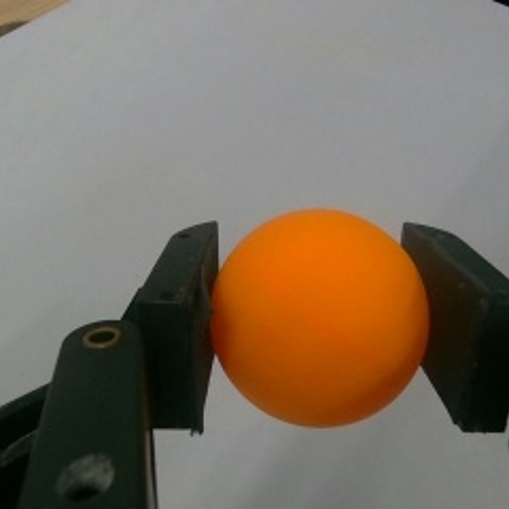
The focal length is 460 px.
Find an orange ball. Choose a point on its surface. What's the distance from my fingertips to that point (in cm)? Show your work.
Where the fingertips would meet: pixel (304, 262), depth ≈ 11.2 cm
Orange ball: pixel (321, 323), depth ≈ 8.0 cm
Ahead = object depth - fingertip depth = 8.0 - 11.2 = -3.2 cm
Right of the fingertips ≈ 0.0 cm
Down from the fingertips ≈ 1.0 cm
Distance = √(ahead² + right² + down²) = √((-3.2)² + 0.0² + 1.0²) = 3.4 cm
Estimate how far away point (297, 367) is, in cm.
8.1
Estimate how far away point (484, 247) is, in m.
0.23
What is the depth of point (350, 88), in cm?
28.5
